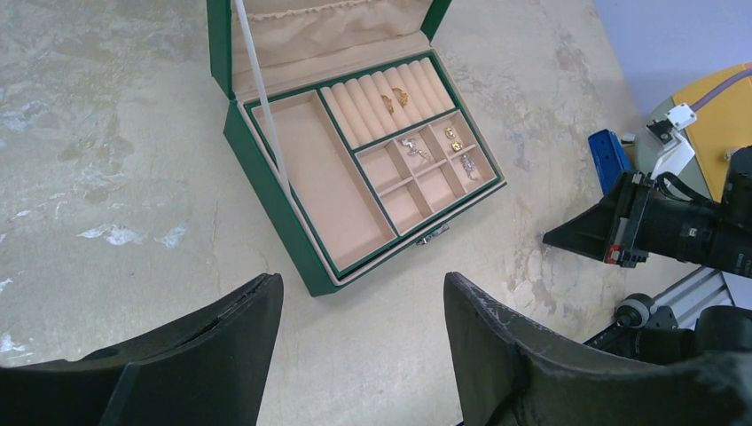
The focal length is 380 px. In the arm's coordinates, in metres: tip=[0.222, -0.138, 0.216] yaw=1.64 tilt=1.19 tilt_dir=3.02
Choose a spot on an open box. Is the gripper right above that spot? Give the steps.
Open box: pixel (267, 169)
Spot straight below the gripper: (266, 314)
Error right in the image ≈ -0.020 m
Error up in the image ≈ 0.106 m
Image right, in the arm's axes = (cos(yaw), sin(yaw)) = (cos(1.64), sin(1.64)) = (-0.069, 0.998)
Image up, in the arm's axes = (-sin(yaw), cos(yaw)) = (-0.998, -0.069)
Move = error right × image right + error up × image up = -0.020 × (-0.069, 0.998) + 0.106 × (-0.998, -0.069) = (-0.104, -0.027) m
Target = tip + move = (0.222, -0.138) + (-0.104, -0.027) = (0.118, -0.165) m
Length of the move = √((-0.104)² + (-0.027)²) = 0.107 m
Lined up (within 0.02 m)? 0.107 ≥ 0.02, so no
